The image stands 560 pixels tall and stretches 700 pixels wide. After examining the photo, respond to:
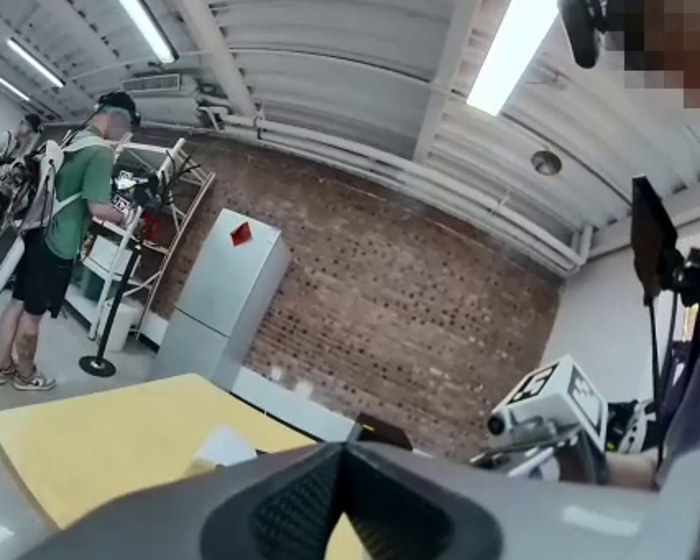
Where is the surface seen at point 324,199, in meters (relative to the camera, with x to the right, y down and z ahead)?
(-0.244, -0.797, 2.425)

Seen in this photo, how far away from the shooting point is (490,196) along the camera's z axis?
92.49 inches

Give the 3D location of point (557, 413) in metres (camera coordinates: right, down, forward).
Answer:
(0.165, 0.097, 0.145)

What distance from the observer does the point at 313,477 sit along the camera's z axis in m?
0.073

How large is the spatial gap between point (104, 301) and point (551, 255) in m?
4.017

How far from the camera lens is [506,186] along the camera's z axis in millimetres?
2116

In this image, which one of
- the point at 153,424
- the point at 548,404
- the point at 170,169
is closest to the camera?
the point at 548,404

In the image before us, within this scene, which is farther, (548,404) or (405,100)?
(405,100)

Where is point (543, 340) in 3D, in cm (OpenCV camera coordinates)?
(191.7, 53.6, 207.3)

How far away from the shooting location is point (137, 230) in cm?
183.8

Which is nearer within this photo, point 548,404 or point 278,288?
point 548,404

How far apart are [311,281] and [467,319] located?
1464mm

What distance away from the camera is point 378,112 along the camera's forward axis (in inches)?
80.80

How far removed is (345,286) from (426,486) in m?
2.165

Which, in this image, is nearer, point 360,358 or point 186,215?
point 360,358

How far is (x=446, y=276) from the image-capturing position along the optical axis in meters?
2.228

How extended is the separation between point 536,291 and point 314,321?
2.195m

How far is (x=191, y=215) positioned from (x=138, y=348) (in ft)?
4.898

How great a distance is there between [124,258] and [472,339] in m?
3.326

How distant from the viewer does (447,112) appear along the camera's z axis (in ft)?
5.714

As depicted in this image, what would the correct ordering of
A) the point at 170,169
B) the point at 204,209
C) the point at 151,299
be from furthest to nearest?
the point at 204,209, the point at 151,299, the point at 170,169

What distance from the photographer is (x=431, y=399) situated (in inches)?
78.17

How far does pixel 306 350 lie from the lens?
6.911 ft
